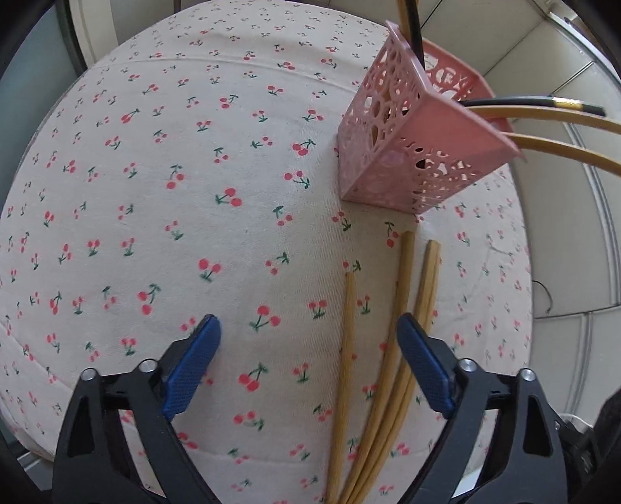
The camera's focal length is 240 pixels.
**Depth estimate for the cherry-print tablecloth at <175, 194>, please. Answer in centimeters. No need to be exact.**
Its depth is about 13 cm.

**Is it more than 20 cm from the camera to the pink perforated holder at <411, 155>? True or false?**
false

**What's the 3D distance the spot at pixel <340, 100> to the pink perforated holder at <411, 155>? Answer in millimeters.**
123 mm or so.

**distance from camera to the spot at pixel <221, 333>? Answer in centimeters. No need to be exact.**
12 cm, roughly.

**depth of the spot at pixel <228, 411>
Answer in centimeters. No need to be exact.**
11 cm, roughly.

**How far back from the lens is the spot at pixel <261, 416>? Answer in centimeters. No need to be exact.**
Approximately 11 cm.

